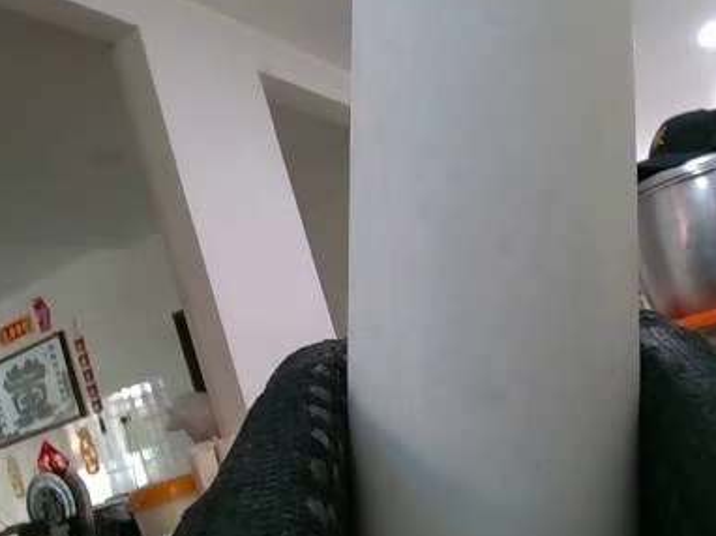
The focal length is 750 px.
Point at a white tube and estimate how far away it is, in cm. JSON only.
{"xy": [493, 190], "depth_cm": 6.8}
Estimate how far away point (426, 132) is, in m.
0.070
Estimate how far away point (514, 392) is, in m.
0.068
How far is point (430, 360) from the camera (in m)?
0.070
